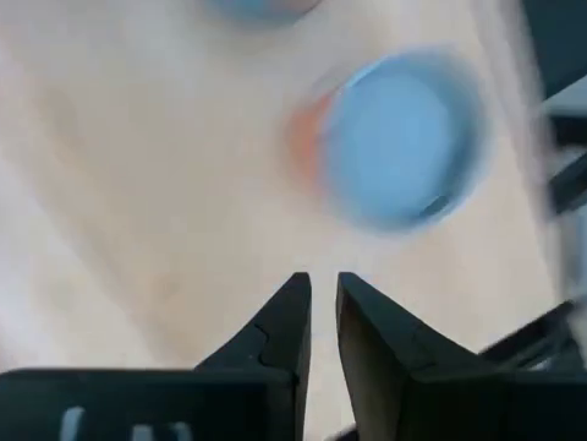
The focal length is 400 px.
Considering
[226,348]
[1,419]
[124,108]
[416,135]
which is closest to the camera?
[1,419]

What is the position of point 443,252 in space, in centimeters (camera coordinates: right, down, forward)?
(8.4, 1.8, 22.5)

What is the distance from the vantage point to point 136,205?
0.224 metres

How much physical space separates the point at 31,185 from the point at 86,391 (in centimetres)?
21.8

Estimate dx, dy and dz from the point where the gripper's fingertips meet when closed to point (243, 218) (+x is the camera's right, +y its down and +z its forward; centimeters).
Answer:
(-3.3, -2.0, 8.6)

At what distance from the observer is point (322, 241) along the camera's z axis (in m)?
0.207

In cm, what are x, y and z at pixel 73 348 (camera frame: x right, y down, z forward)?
(-13.4, 7.8, 23.6)

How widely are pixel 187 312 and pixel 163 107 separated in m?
0.130

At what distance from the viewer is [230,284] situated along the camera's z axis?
20.3cm

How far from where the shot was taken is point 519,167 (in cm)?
22.7

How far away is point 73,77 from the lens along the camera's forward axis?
0.598ft

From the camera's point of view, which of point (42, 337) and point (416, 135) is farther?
point (42, 337)

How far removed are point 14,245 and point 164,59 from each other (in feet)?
0.451

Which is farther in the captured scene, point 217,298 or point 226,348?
point 217,298

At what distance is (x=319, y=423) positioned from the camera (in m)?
0.237

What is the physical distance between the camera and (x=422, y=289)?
0.228 metres

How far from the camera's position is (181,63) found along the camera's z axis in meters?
0.171

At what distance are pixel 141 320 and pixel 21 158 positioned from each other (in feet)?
0.370

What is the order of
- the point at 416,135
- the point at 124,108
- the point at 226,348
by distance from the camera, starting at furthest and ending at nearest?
the point at 416,135, the point at 124,108, the point at 226,348

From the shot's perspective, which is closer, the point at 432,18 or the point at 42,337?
the point at 432,18

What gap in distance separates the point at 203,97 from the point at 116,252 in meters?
0.110

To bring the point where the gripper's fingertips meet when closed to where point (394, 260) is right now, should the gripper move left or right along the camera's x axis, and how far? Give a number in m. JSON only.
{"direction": "right", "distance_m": 0.047}

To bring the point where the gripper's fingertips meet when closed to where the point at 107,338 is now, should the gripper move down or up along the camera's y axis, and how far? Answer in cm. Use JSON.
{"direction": "down", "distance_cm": 5.3}

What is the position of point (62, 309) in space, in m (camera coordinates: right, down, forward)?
(-0.136, 0.052, 0.229)

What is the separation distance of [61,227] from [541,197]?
10.94 inches

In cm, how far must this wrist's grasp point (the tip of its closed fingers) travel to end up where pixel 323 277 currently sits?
10.4

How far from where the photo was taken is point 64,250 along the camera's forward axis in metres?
0.221
